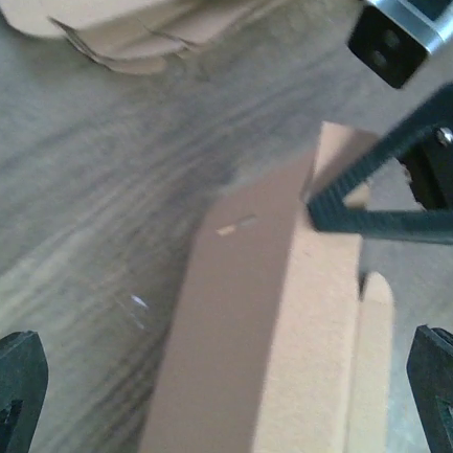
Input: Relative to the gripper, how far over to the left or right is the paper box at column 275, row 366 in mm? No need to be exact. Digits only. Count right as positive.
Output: 19
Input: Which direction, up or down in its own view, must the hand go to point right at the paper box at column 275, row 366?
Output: down
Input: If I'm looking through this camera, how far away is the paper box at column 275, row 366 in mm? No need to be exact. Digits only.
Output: 155
